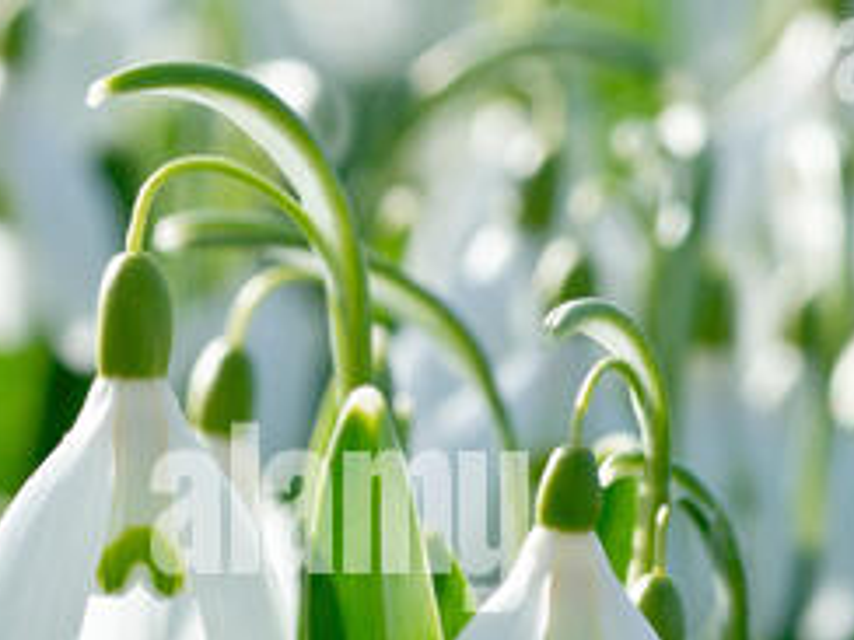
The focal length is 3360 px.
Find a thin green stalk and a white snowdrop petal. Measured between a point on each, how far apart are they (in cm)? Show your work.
Thin green stalk: pixel (386, 295), depth ≈ 20.7 cm
White snowdrop petal: pixel (33, 592), depth ≈ 17.6 cm
Difference in the image plane ≈ 2.6 cm
Depth difference = 20.7 - 17.6 = 3.1 cm
Straight-line distance = sqrt(difference in the image plane^2 + depth difference^2) = sqrt(2.6^2 + 3.1^2) = 4.0 cm
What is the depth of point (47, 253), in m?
0.26
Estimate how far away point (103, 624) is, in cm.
18.8
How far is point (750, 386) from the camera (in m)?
0.26
